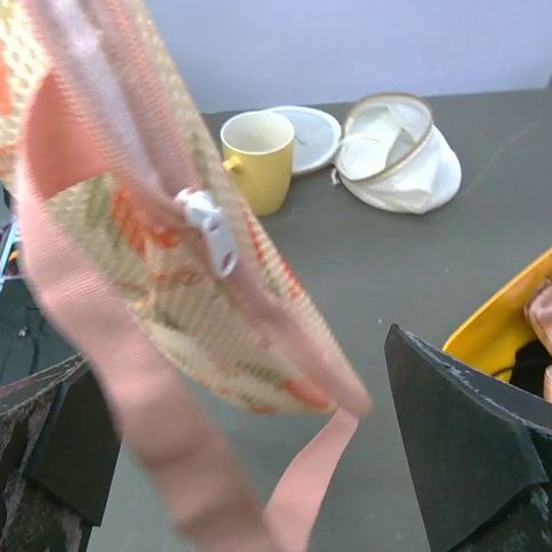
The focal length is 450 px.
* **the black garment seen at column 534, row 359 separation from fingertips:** 33.8 centimeters
